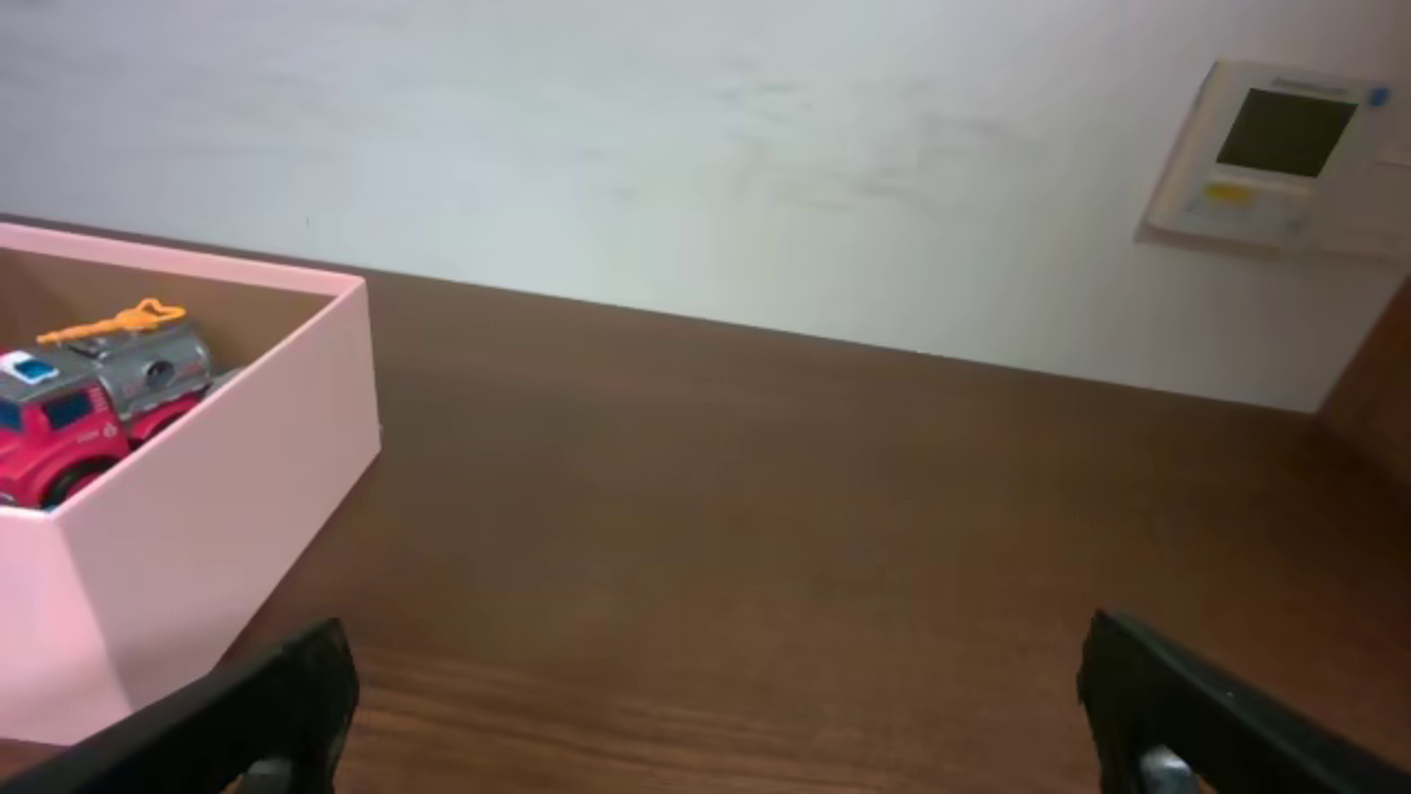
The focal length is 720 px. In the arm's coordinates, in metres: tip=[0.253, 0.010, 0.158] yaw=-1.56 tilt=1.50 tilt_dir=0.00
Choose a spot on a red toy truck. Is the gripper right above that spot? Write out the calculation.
Red toy truck: at (95, 389)
Going straight down, the gripper lands: below the image
Offset right in the image ≈ -0.249 m
Offset up in the image ≈ 0.201 m
Image right, in the arm's axes = (cos(yaw), sin(yaw)) = (cos(-1.56), sin(-1.56)) = (0.011, -1.000)
Image up, in the arm's axes = (-sin(yaw), cos(yaw)) = (1.000, 0.011)
Move = offset right × image right + offset up × image up = -0.249 × (0.011, -1.000) + 0.201 × (1.000, 0.011) = (0.198, 0.251) m
Target = tip + move = (0.253, 0.010) + (0.198, 0.251) = (0.451, 0.261) m
Length of the move = √(0.198² + 0.251²) = 0.320 m
Lined up (within 0.02 m)? 0.320 ≥ 0.02, so no
